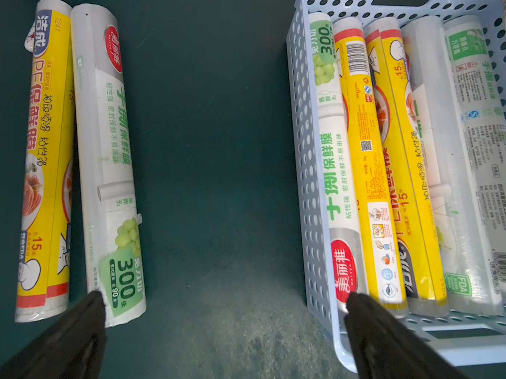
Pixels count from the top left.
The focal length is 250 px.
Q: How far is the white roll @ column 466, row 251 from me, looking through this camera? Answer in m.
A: 0.239 m
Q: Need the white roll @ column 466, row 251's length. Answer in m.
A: 0.294 m
